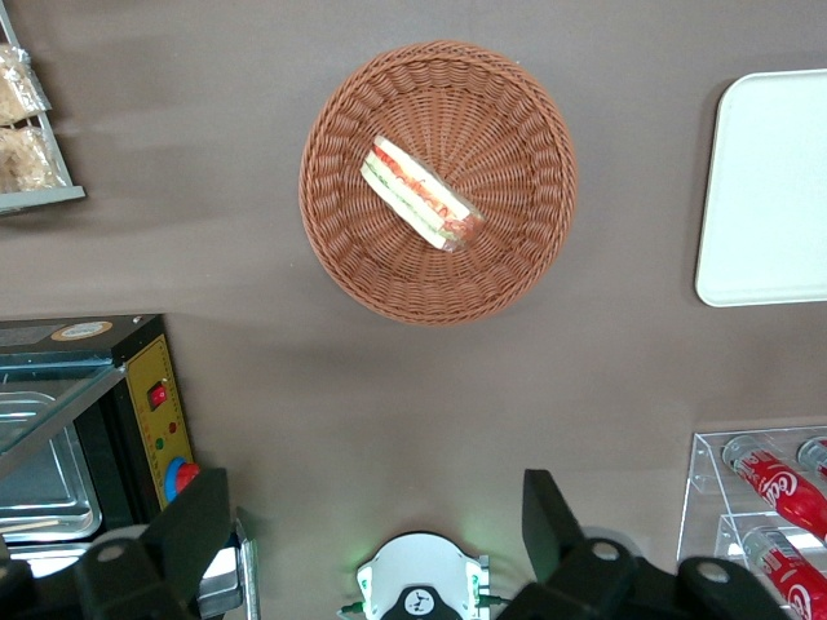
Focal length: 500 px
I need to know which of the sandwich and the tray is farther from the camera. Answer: tray
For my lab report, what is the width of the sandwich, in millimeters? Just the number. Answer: 51
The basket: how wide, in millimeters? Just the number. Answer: 289
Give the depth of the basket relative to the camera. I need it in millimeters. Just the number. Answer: 589
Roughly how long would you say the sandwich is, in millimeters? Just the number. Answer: 139
